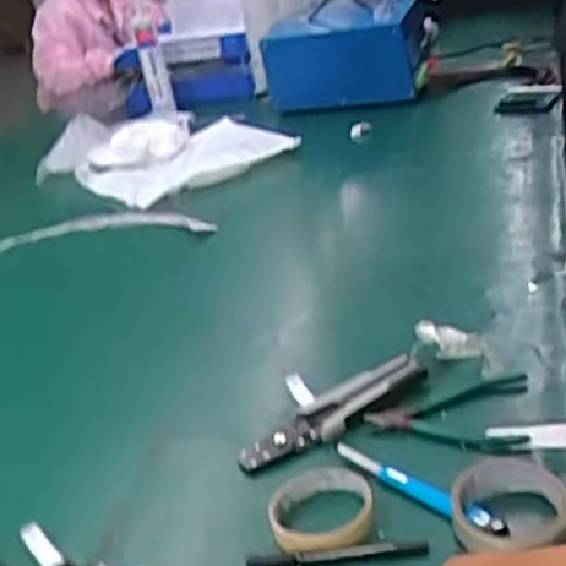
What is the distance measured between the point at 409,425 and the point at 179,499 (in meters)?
0.211

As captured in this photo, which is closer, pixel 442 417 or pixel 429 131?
pixel 442 417

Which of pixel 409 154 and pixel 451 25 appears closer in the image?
pixel 409 154

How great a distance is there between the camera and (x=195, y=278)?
1383mm

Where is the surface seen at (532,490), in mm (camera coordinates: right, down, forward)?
(196, 163, 675)

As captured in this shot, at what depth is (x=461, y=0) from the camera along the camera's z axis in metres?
2.228

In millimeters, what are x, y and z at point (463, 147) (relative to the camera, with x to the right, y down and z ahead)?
(288, -216, 1372)

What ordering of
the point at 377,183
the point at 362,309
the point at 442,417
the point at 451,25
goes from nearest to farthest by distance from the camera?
the point at 442,417 < the point at 362,309 < the point at 377,183 < the point at 451,25

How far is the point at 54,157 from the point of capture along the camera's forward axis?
1560 mm

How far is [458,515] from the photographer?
64.0cm

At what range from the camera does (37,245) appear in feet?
4.295

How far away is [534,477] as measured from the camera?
0.677 metres

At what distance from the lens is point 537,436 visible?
0.729 meters

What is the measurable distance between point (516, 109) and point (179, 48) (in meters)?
0.716

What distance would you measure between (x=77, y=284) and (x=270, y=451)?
0.653 metres

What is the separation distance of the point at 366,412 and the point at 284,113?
0.977 metres

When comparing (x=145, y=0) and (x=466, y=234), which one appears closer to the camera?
(x=466, y=234)

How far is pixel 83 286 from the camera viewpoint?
1342mm

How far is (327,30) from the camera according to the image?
1619mm

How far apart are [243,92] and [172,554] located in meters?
1.264

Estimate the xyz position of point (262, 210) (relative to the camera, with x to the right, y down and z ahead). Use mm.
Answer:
(-32, -117, 1399)

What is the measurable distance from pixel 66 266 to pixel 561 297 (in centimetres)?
74.4

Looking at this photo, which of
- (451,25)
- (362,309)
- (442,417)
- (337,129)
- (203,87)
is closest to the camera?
(442,417)
